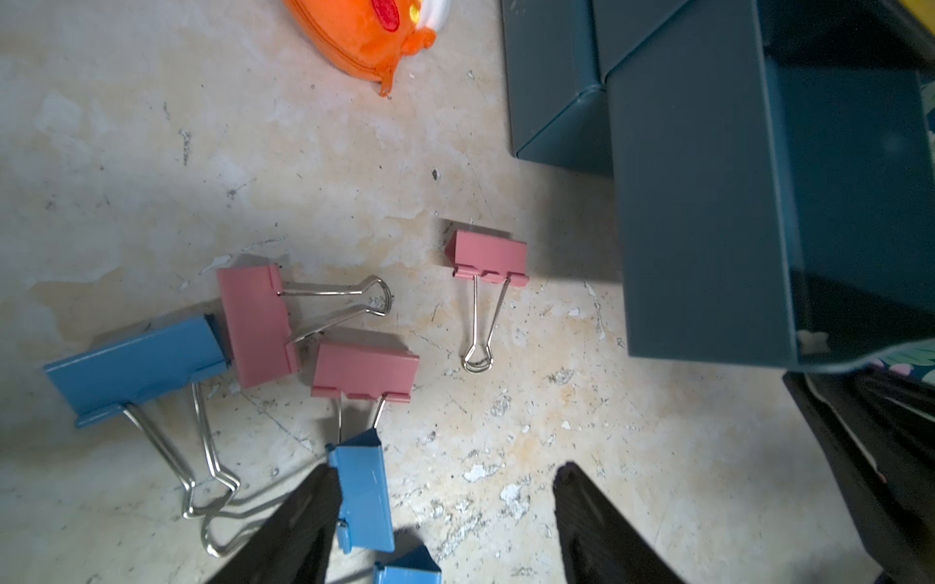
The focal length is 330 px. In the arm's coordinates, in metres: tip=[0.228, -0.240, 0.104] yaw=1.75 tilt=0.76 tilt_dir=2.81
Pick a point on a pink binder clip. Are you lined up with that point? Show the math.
Pink binder clip: pixel (264, 341)
Where the gripper would land if lowered straight down: (381, 421)
Offset right in the image ≈ -0.059 m
Offset up in the image ≈ 0.039 m
Image right, in the arm's axes = (cos(yaw), sin(yaw)) = (cos(1.75), sin(1.75)) = (-0.178, 0.984)
Image up, in the arm's axes = (-sin(yaw), cos(yaw)) = (-0.984, -0.178)
Move = offset right × image right + offset up × image up = -0.059 × (-0.178, 0.984) + 0.039 × (-0.984, -0.178) = (-0.028, -0.065) m
New position = tip + move = (0.228, -0.240) + (-0.028, -0.065) = (0.200, -0.305) m
Length of the move = √((-0.028)² + (-0.065)²) = 0.071 m
Lined up (within 0.02 m)? 0.071 ≥ 0.02, so no
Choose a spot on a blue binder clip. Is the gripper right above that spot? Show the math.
Blue binder clip: pixel (414, 566)
Where the gripper would land if lowered straight down: (381, 421)
Offset right in the image ≈ 0.015 m
Offset up in the image ≈ -0.064 m
Image right, in the arm's axes = (cos(yaw), sin(yaw)) = (cos(1.75), sin(1.75)) = (-0.178, 0.984)
Image up, in the arm's axes = (-sin(yaw), cos(yaw)) = (-0.984, -0.178)
Move = offset right × image right + offset up × image up = 0.015 × (-0.178, 0.984) + (-0.064) × (-0.984, -0.178) = (0.060, 0.026) m
New position = tip + move = (0.228, -0.240) + (0.060, 0.026) = (0.288, -0.214) m
Length of the move = √(0.060² + 0.026²) = 0.065 m
Lined up (within 0.02 m)? 0.065 ≥ 0.02, so no
